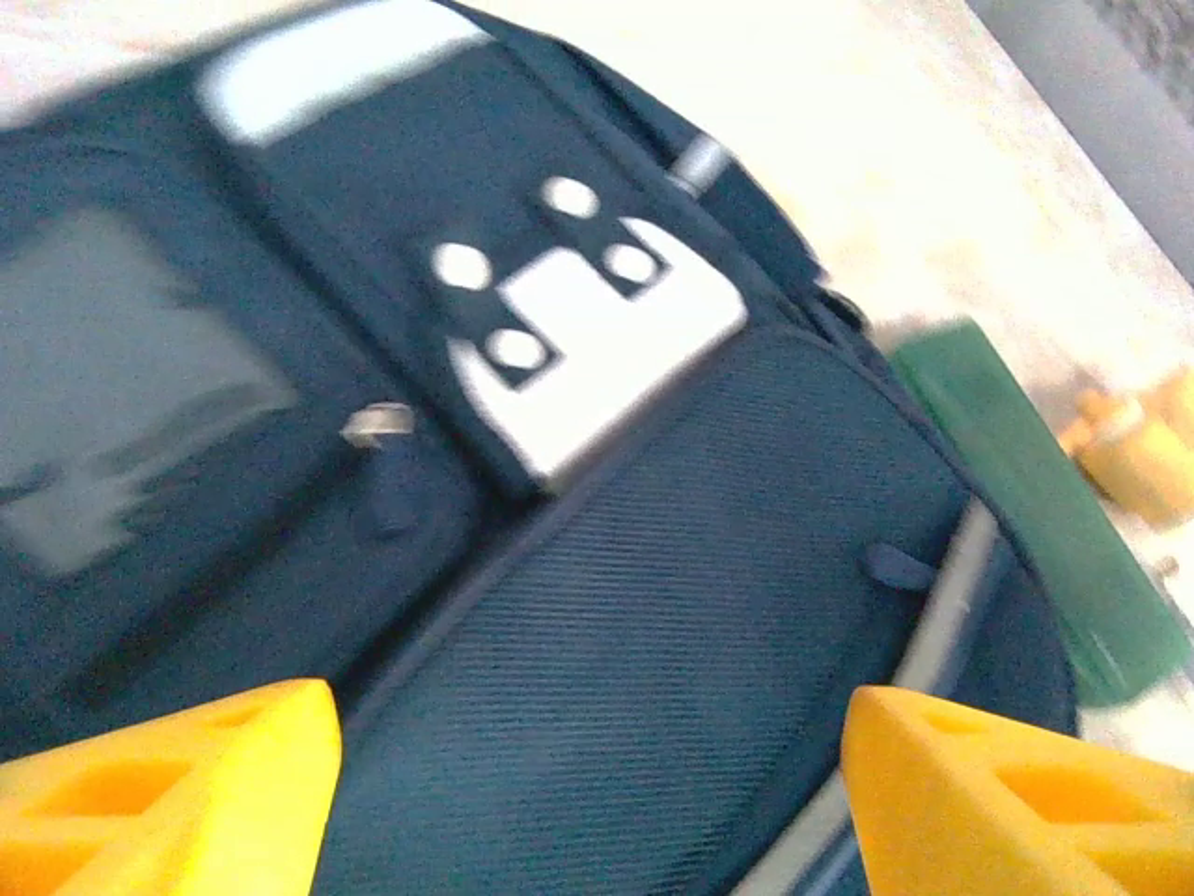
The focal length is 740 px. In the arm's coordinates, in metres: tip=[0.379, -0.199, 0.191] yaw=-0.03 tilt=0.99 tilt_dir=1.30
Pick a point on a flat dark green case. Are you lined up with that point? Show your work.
Flat dark green case: at (1036, 504)
Spot straight below the gripper: (442, 781)
Offset right in the picture ≈ 0.284 m
Offset up in the picture ≈ 0.134 m
Picture right, in the arm's axes = (cos(yaw), sin(yaw)) = (cos(-0.03), sin(-0.03)) = (1.000, -0.030)
Picture up, in the arm's axes = (-sin(yaw), cos(yaw)) = (0.030, 1.000)
Move = offset right × picture right + offset up × picture up = 0.284 × (1.000, -0.030) + 0.134 × (0.030, 1.000) = (0.288, 0.125) m
Target = tip + move = (0.379, -0.199) + (0.288, 0.125) = (0.667, -0.074) m
Length of the move = √(0.288² + 0.125²) = 0.314 m
Lined up (within 0.02 m)? 0.314 ≥ 0.02, so no
